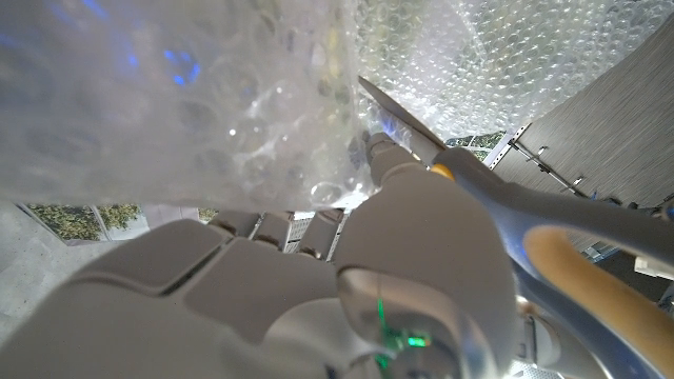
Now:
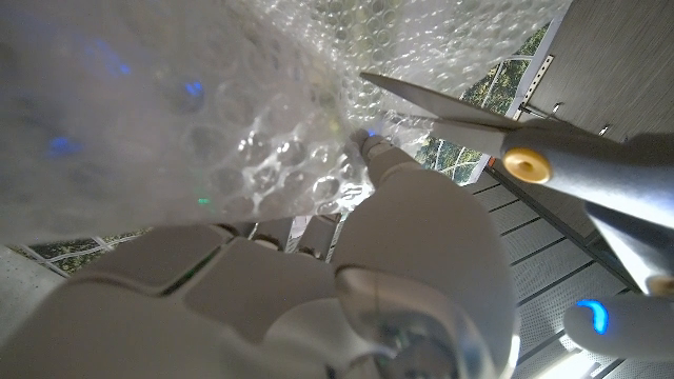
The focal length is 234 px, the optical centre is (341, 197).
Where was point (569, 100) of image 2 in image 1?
[553, 146]
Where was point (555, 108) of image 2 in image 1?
[540, 151]
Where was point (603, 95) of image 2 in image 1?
[583, 149]
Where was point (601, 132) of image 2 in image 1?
[576, 182]
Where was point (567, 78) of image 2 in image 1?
[555, 126]
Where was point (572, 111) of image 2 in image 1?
[554, 156]
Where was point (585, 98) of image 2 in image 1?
[567, 148]
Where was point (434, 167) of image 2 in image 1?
hidden
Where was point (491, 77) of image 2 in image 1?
hidden
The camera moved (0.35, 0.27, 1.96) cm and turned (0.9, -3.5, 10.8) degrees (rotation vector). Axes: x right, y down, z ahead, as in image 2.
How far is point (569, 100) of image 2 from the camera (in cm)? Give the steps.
Same point in image 1: (553, 146)
Lens distortion: small, but non-square pixels can throw off triangulation
Depth by eye ≈ 150.7 cm
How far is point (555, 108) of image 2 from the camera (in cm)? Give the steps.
Same point in image 1: (540, 151)
Lens distortion: small, but non-square pixels can throw off triangulation
Depth by eye ≈ 158.3 cm
